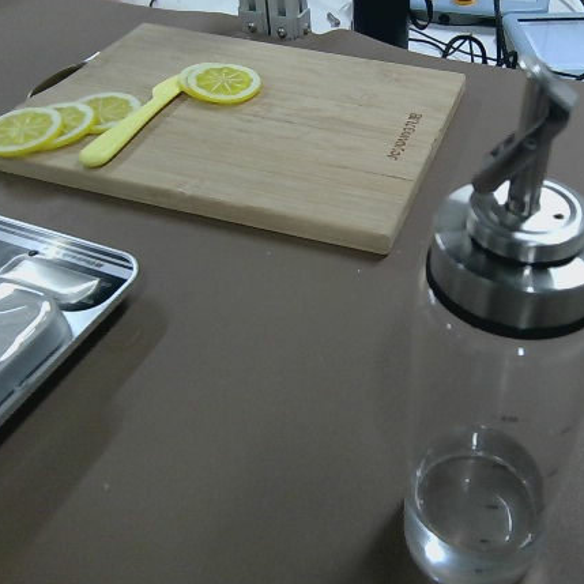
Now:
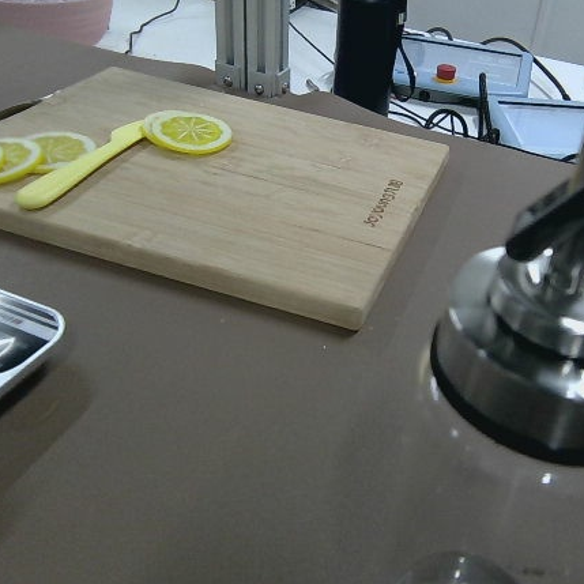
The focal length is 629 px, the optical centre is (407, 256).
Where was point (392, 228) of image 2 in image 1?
[414, 159]
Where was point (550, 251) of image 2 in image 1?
[507, 184]
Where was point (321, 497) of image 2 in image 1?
[364, 393]
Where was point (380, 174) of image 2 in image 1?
[401, 109]
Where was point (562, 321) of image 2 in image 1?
[519, 237]
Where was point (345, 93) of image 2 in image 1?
[363, 29]
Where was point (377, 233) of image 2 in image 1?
[400, 165]
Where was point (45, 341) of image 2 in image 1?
[124, 279]
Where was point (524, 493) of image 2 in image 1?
[496, 362]
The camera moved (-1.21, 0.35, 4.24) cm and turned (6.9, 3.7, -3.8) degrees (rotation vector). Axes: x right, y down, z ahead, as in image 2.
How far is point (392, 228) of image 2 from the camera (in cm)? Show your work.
Match in image 1: (414, 159)
Lens distortion: small
With the camera's turn undone = (414, 159) rotated by (-6.9, -3.7, 3.8) degrees = (377, 235)
Shift in x = 377 - 392 = -15 px
Pixels from centre = 377 - 407 = -30 px
Depth = (focal length * move right - pixels from centre * move ahead) / shift = (629 * (-1.21) - (-30) * 4.24) / (-15) = (-761.09 - (-127.2)) / (-15) = -633.89 / (-15) = 42.3 cm
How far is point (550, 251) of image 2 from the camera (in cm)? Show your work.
Match in image 1: (507, 184)
Lens distortion: small
With the camera's turn undone = (507, 184) rotated by (-6.9, -3.7, 3.8) degrees = (467, 266)
Shift in x = 467 - 550 = -83 px
Pixels from centre = 467 - 407 = 60 px
Depth = (focal length * move right - pixels from centre * move ahead) / shift = (629 * (-1.21) - 60 * 4.24) / (-83) = (-761.09 - 254.4) / (-83) = -1015.49 / (-83) = 12.2 cm
